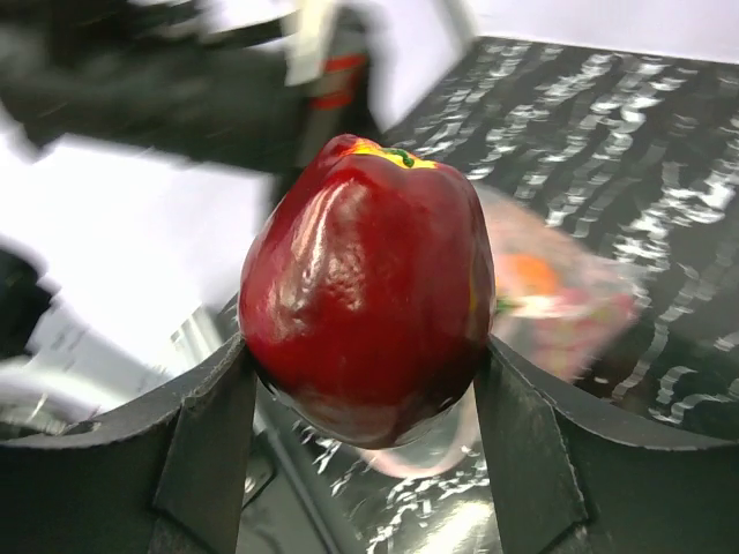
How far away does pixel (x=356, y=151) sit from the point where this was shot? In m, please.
Looks like 0.11m.
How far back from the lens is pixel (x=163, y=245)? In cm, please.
Its depth is about 77cm.
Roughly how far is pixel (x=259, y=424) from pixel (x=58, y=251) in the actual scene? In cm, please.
Best guess: 41cm.
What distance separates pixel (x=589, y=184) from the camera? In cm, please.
That's 56cm.
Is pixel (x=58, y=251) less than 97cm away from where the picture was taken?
Yes.
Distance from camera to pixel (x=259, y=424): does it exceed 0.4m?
Yes.
